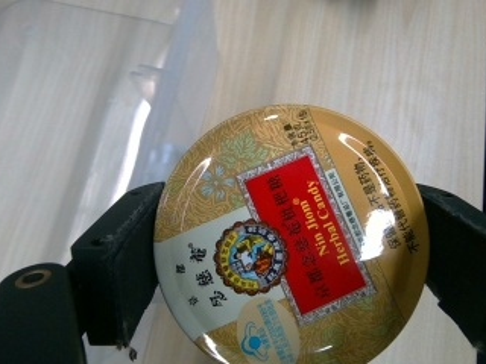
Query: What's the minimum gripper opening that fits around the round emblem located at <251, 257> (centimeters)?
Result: The real-world width of the round emblem located at <251, 257> is close to 1.7 cm.
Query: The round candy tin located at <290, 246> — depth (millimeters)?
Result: The round candy tin located at <290, 246> lies at roughly 78 mm from the camera.
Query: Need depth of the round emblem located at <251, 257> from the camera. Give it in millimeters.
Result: In camera coordinates, the round emblem located at <251, 257> has a depth of 78 mm.
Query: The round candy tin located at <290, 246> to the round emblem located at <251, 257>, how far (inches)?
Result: The actual distance between the round candy tin located at <290, 246> and the round emblem located at <251, 257> is close to 0.4 in.
